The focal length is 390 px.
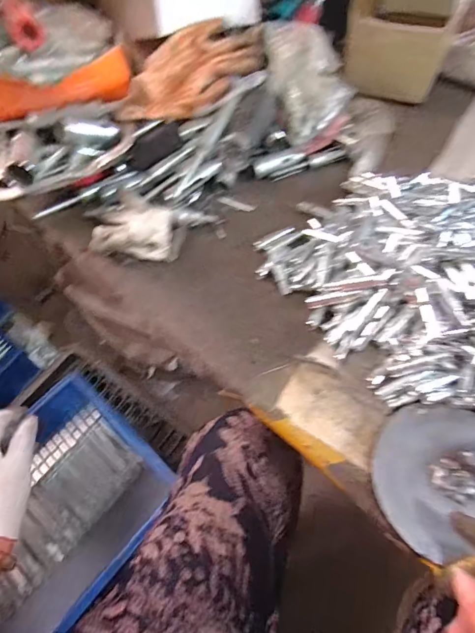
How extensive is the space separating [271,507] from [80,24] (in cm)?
59.4

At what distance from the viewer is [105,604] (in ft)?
1.367

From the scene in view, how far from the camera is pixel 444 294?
0.358 metres

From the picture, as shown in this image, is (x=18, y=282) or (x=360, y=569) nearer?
(x=360, y=569)

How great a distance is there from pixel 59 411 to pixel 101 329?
29.9 centimetres

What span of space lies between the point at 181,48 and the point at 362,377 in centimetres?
45.1

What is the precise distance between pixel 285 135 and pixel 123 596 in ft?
1.883

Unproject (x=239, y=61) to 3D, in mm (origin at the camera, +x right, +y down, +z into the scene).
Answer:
(3, -327, 498)

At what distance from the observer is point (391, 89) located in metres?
0.574

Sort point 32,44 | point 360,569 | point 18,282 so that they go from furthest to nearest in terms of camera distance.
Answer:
point 18,282
point 360,569
point 32,44

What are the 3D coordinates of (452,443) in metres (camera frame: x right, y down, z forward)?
(0.180, 0.107, 0.326)

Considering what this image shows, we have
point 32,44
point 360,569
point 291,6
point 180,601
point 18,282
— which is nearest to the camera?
point 180,601

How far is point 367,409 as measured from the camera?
1.148 feet

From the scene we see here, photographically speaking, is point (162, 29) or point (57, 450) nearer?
point (162, 29)

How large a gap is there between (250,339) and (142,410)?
371 millimetres

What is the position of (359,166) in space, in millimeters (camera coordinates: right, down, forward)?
(162, -200, 517)

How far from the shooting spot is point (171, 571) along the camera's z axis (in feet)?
1.288

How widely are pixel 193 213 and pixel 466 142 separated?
0.393 meters

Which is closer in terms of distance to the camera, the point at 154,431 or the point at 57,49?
the point at 57,49

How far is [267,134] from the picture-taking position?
1.647 feet

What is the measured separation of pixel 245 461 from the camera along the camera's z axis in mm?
410

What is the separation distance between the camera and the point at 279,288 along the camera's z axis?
415 mm

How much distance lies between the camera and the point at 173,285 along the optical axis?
1.375ft
